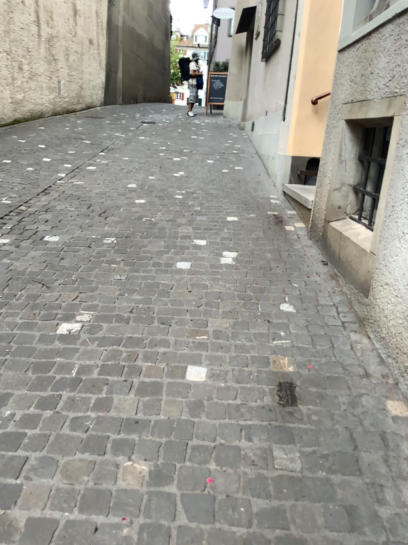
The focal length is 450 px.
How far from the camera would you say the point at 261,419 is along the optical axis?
1.73 m

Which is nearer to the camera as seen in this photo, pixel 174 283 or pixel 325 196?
pixel 174 283

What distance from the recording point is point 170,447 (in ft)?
5.19

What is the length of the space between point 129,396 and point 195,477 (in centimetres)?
48

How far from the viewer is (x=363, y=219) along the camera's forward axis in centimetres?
274

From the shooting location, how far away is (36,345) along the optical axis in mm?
2143

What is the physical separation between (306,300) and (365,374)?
28.3 inches

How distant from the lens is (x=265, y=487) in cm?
144

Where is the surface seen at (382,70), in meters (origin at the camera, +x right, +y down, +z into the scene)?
(0.95, -1.04, 2.38)

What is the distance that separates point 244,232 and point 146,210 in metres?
1.01

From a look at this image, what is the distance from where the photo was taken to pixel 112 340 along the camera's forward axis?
220 cm

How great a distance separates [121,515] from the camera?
1.33 m

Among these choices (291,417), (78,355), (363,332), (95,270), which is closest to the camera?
(291,417)

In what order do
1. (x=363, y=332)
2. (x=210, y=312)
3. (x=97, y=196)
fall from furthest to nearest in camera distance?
(x=97, y=196) > (x=210, y=312) > (x=363, y=332)

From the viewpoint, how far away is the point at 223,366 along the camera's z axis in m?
2.04

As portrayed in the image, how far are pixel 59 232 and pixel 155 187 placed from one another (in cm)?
161

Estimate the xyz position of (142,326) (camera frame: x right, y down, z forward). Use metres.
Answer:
(-0.32, 0.31, 2.34)

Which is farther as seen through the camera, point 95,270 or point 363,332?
point 95,270

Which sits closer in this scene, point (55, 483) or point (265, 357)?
point (55, 483)

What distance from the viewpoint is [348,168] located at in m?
3.03

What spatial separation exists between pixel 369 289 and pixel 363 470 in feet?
3.40

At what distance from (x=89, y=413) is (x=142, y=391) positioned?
0.23 meters

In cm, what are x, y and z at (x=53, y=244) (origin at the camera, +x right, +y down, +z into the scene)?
(-112, -16, 335)
